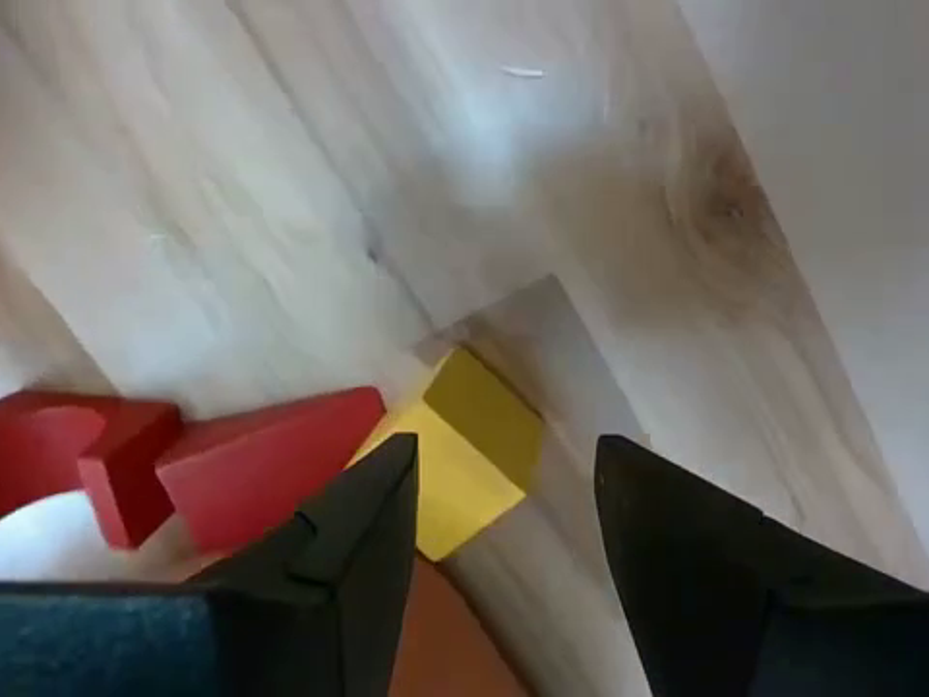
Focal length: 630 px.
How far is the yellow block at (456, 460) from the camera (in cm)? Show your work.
Real size ≈ 3.1 cm
Edges: (402, 406), (506, 510)
Size in the image = √((506 - 402)² + (510 - 406)²) = 147 px
Depth = focal length · real size / size in the image = 630 · 3.1 / 147 = 13.3 cm
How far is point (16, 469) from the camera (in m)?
0.186
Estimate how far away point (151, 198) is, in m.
0.157
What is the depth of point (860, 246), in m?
0.124
